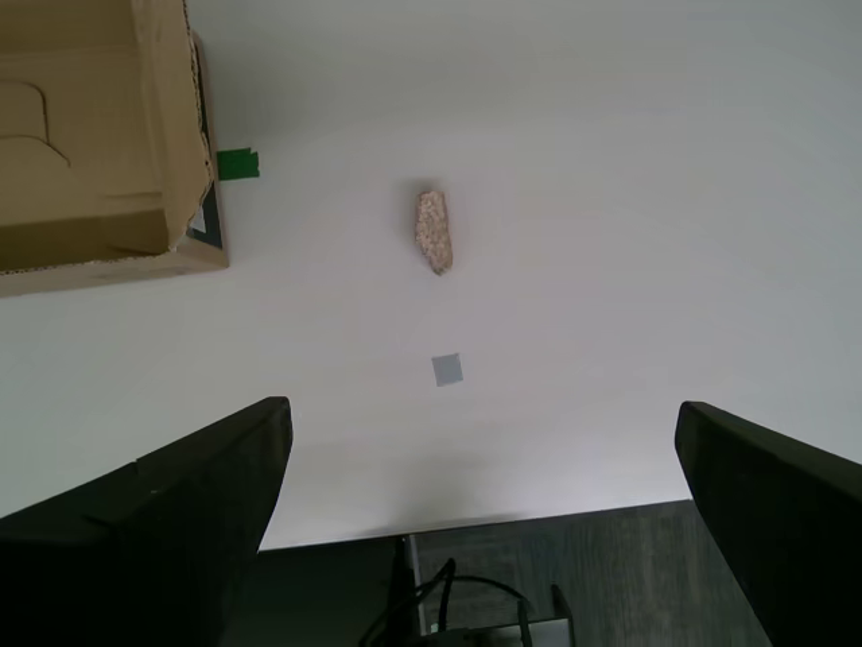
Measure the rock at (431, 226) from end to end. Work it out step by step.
Real size ≈ 6.8 cm
Opposite edges: (427, 191), (438, 274)
Size in the image = √((438 - 427)² + (274 - 191)²) = 84 px
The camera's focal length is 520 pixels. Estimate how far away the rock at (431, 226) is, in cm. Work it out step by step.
Distance = focal length · real size / size in the image = 520 · 6.8 / 84 = 42.1 cm
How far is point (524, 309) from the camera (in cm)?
46.1
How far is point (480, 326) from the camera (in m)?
0.46
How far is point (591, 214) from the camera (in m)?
0.47
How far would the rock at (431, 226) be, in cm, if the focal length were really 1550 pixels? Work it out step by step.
Distance = focal length · real size / size in the image = 1550 · 6.8 / 84 = 125.5 cm
